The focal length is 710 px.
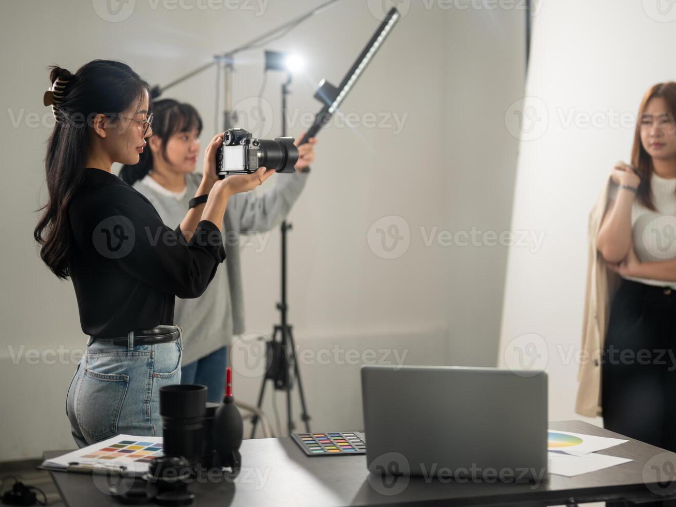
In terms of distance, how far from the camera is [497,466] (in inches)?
50.4

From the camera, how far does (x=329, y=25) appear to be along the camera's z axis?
434 cm

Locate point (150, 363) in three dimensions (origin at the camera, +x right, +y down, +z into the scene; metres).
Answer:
(-0.40, 0.24, 1.54)

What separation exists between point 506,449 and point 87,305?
36.3 inches

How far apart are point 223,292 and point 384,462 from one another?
1708mm

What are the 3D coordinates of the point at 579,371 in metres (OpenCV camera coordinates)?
(1.05, 0.52, 3.09)

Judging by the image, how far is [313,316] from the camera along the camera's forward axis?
4334mm

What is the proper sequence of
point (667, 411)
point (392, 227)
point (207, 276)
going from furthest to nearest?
point (392, 227)
point (667, 411)
point (207, 276)

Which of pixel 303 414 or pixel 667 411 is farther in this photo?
pixel 303 414

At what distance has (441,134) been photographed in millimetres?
4635

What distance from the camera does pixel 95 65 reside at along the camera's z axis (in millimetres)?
1599

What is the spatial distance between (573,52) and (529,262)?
1.06m

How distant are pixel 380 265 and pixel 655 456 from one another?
10.1ft

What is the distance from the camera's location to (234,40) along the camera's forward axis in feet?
13.5

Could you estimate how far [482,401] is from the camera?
127 centimetres

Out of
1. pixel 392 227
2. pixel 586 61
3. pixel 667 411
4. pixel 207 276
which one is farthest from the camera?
pixel 392 227

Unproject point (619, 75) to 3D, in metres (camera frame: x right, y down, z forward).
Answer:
(1.18, -0.75, 2.97)

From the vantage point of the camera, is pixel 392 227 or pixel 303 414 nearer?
pixel 303 414

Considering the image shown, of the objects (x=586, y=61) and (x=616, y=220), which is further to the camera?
(x=586, y=61)

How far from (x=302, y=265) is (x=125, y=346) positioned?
2.79m

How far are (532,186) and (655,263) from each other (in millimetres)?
1237

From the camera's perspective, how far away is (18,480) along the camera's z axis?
3.33m

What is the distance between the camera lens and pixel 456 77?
4.49m
